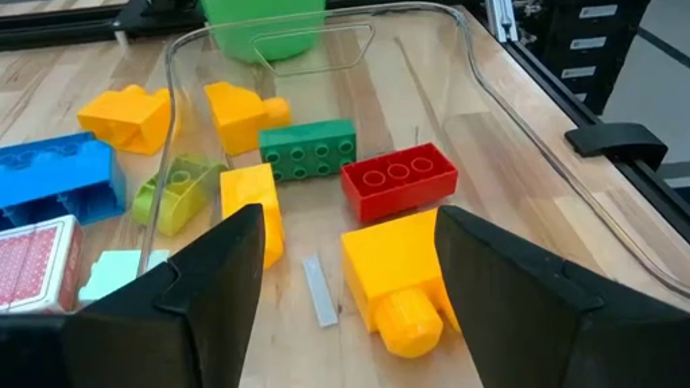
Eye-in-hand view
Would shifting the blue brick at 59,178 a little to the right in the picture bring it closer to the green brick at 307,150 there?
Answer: yes
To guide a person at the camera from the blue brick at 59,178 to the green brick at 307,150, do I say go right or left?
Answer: right
